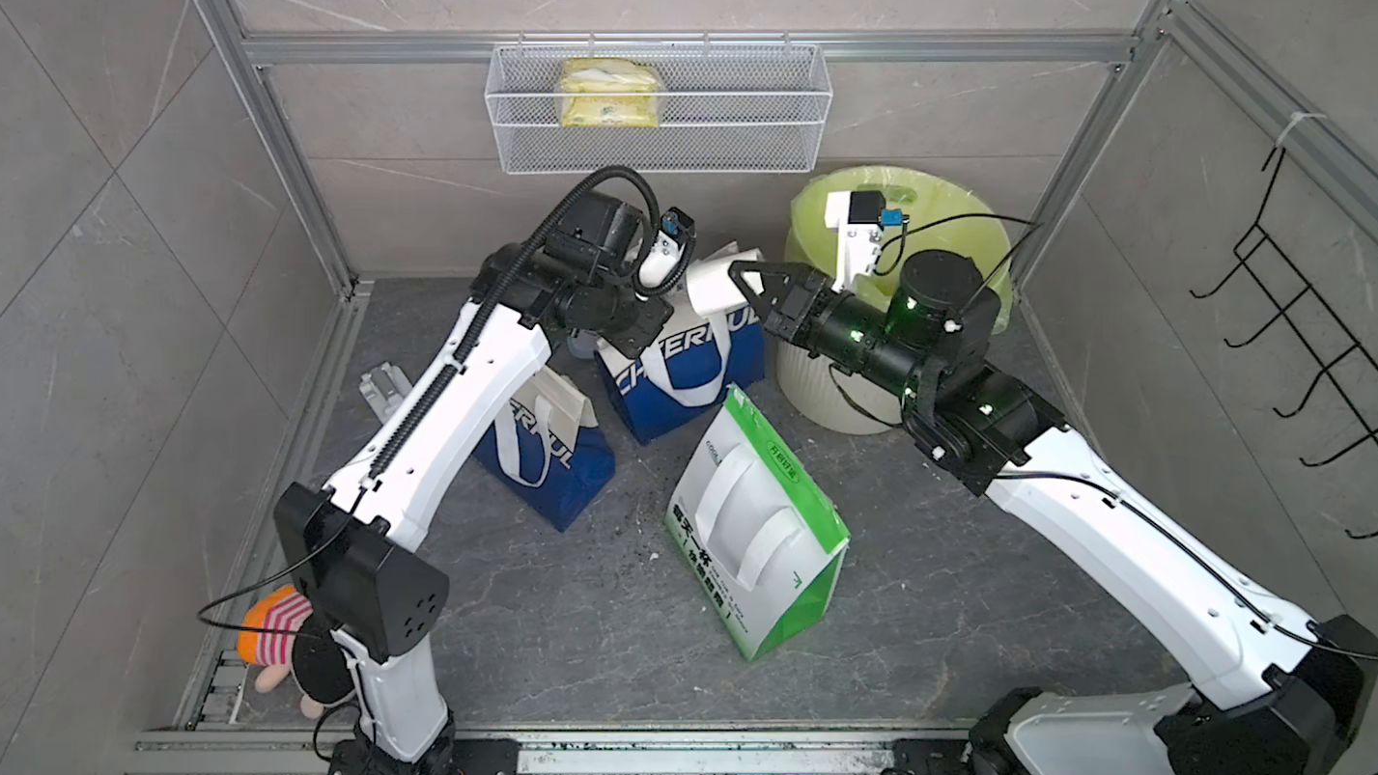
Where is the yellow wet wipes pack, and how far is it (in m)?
(595, 93), 0.888 m
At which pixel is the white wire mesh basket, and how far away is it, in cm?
(717, 111), 90.6 cm
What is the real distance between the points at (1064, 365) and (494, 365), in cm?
103.1
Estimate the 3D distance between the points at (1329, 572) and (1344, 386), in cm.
19.6
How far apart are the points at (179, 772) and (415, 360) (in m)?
0.577
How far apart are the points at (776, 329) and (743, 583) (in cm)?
29.0
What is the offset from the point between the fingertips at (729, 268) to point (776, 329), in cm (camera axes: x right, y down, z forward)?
3.0, 5.8, -7.7
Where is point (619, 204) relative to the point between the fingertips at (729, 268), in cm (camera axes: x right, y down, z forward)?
-10.1, -4.9, -6.0
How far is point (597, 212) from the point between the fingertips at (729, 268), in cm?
14.7
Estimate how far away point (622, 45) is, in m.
0.910
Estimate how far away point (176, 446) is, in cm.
83.1
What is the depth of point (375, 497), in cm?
46.0
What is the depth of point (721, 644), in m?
0.838
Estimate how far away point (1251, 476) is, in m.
0.800
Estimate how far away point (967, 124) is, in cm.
104.3
